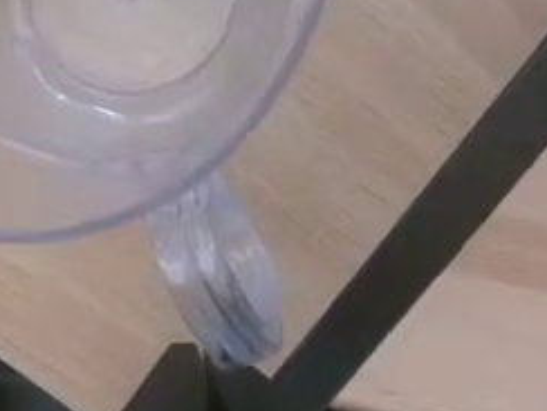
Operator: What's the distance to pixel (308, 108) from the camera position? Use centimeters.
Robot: About 16.1 centimeters from the camera.
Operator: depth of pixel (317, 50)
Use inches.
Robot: It's roughly 6.2 inches from the lens.
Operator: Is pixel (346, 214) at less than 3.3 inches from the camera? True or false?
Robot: false
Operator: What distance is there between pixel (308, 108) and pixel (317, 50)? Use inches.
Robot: approx 0.5 inches
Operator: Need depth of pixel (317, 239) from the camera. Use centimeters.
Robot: It's about 16.5 centimeters away.
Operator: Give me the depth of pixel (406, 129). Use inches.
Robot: About 6.4 inches.
